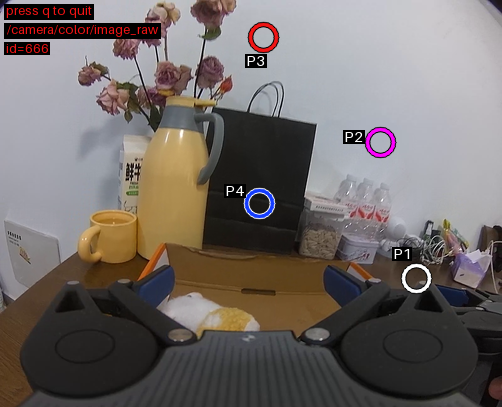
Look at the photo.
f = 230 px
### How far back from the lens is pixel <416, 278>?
Approximately 0.512 metres.

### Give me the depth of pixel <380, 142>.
Approximately 0.638 metres.

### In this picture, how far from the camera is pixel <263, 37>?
Approximately 0.553 metres.

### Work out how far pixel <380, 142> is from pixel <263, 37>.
Approximately 0.483 metres.

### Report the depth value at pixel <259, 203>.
Approximately 0.554 metres.

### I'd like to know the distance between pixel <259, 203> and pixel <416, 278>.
Approximately 0.490 metres.

